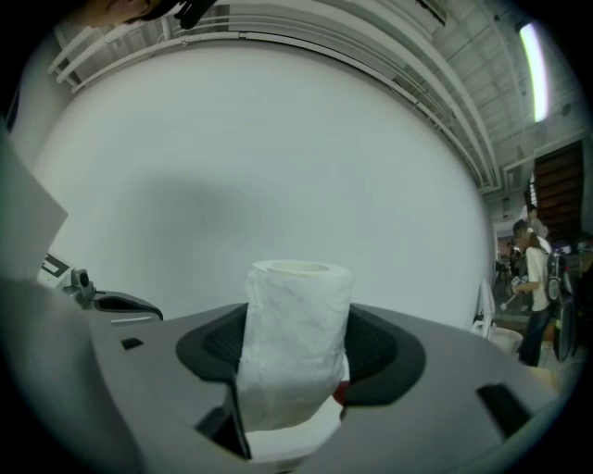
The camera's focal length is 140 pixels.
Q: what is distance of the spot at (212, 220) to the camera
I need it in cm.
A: 26.7
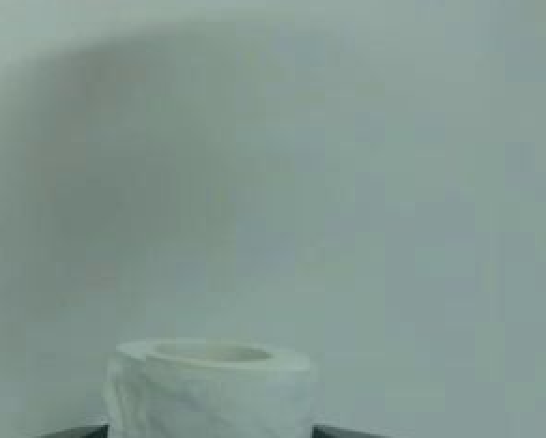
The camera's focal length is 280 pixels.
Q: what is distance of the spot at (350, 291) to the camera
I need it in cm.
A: 14.7
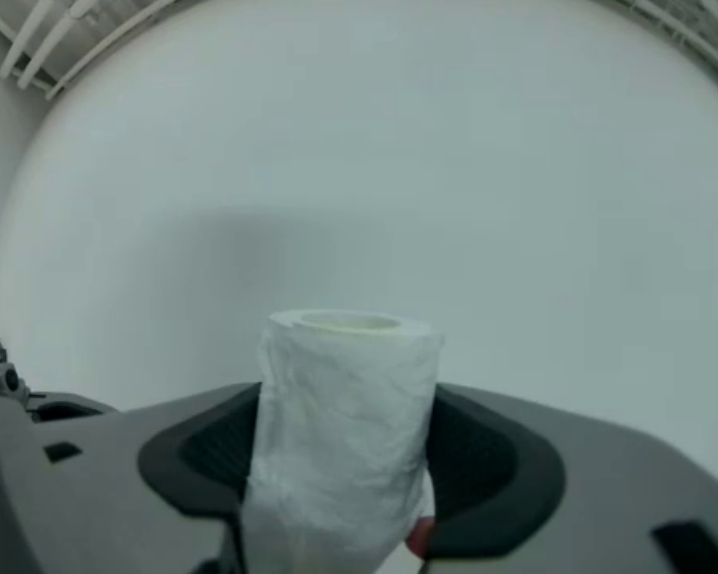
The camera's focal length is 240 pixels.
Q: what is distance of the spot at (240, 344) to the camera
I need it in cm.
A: 21.1
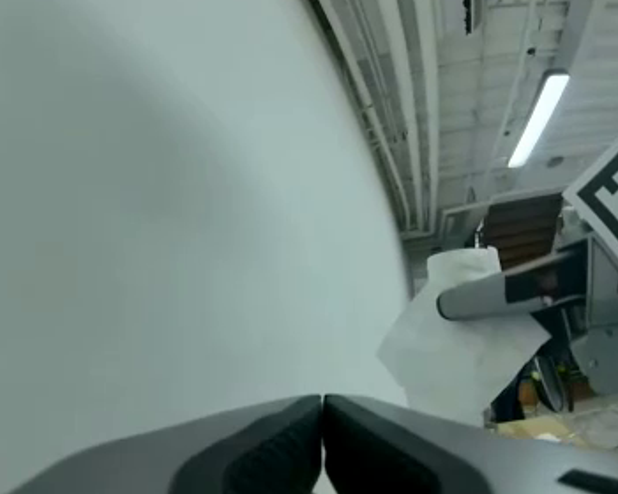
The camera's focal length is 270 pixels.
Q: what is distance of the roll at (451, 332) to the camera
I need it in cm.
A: 18.8
